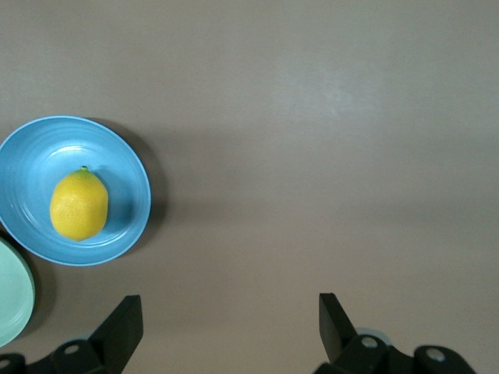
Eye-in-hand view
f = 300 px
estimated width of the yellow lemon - 3.0 inches
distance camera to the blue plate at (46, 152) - 15.1 inches
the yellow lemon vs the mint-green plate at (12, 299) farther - The mint-green plate
